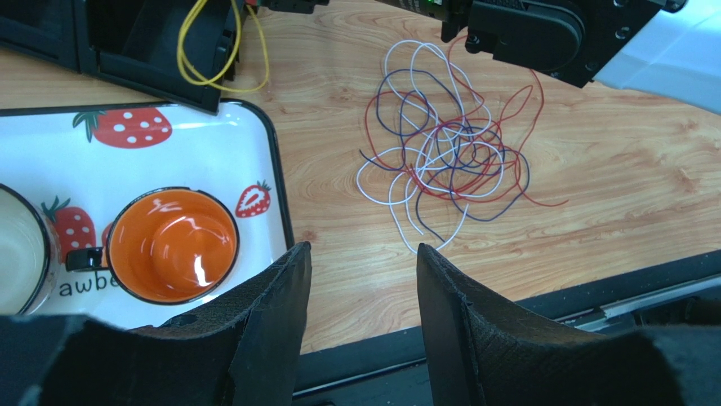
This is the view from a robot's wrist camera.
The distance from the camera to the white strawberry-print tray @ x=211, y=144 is 37.1 cm.
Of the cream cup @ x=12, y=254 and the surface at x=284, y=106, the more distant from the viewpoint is the surface at x=284, y=106.
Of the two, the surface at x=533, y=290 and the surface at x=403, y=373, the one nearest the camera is the surface at x=403, y=373.
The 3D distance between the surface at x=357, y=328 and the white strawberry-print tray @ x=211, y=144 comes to 24.1 cm.
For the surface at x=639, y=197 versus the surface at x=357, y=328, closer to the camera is the surface at x=357, y=328.
